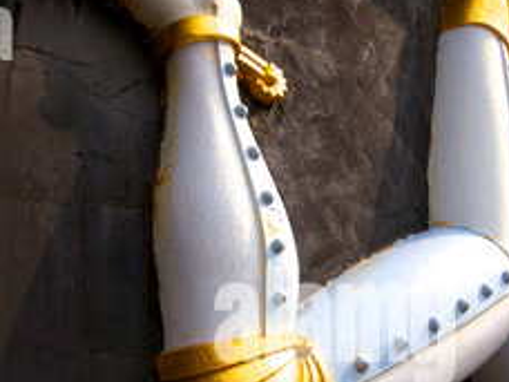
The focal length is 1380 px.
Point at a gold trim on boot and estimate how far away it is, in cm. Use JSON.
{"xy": [246, 59], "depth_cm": 245.8}
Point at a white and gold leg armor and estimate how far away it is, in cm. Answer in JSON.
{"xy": [385, 300], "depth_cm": 252.0}
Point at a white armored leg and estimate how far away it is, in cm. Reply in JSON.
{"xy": [206, 215], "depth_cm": 228.9}
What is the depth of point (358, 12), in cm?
280.2
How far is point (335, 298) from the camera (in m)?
2.498
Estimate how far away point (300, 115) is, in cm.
261.6
